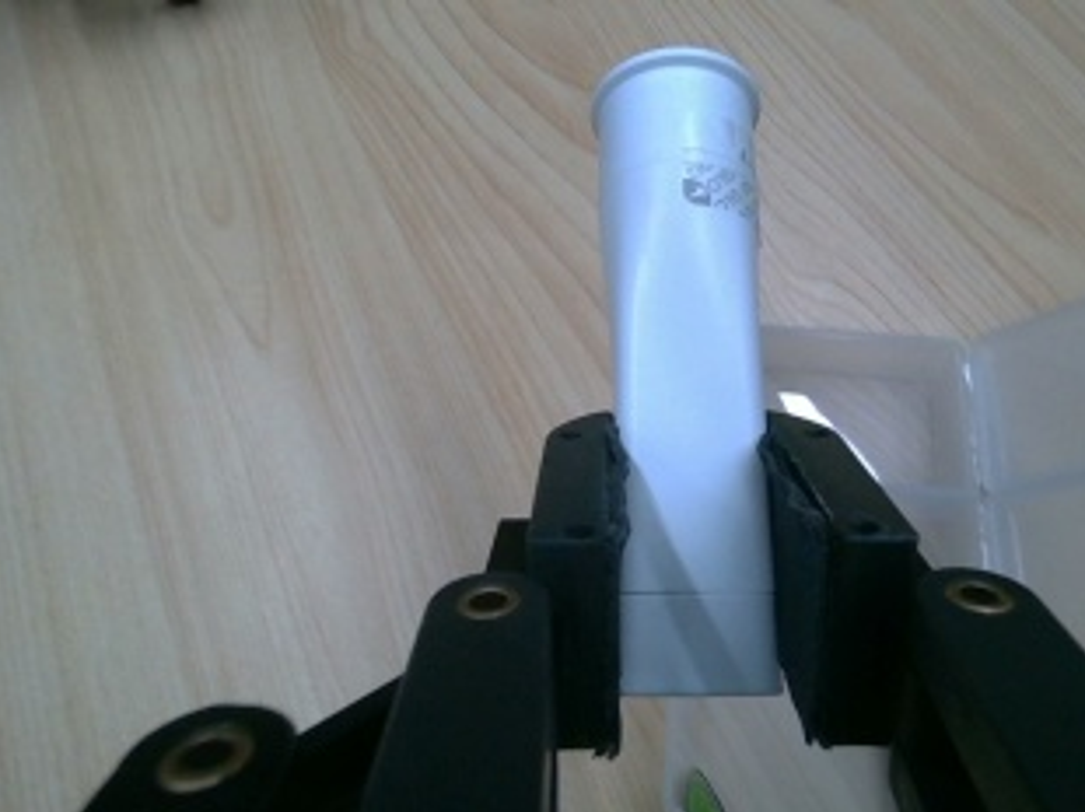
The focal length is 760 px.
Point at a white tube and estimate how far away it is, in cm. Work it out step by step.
Location: (677, 96)
Edges: (673, 50), (696, 690)
Apparent size = sqrt((696 - 673)**2 + (690 - 50)**2) = 640 px
Actual size ~ 7.2 cm
Depth = focal length * actual size / apparent size = 760 * 7.2 / 640 = 8.6 cm
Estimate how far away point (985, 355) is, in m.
0.219
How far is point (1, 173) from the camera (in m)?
0.240
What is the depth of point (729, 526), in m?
0.080
